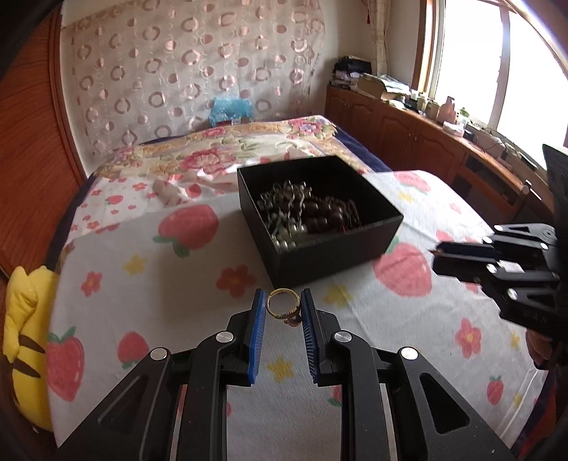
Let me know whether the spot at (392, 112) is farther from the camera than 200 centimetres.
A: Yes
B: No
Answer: B: No
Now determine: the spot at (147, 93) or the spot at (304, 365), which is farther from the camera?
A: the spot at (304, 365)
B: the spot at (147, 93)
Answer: B: the spot at (147, 93)
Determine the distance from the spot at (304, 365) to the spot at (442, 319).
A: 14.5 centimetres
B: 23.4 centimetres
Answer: A: 14.5 centimetres
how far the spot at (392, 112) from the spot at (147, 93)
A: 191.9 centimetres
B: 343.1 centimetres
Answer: A: 191.9 centimetres
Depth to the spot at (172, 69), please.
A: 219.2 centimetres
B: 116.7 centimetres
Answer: B: 116.7 centimetres
